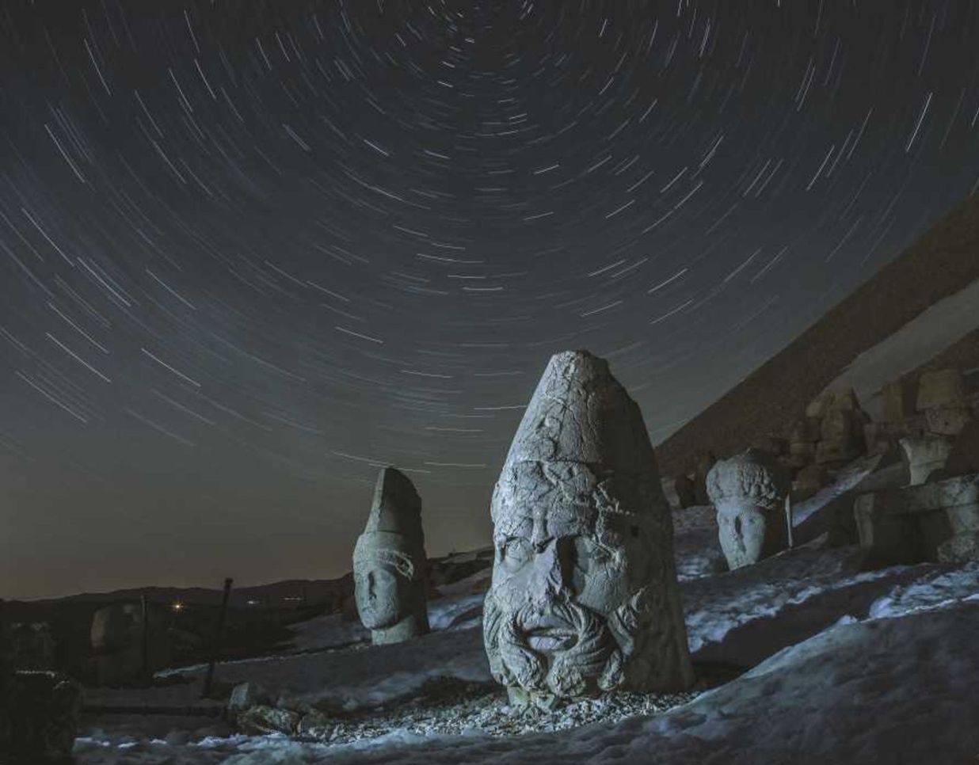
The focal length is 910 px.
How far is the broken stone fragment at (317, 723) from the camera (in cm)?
810.2
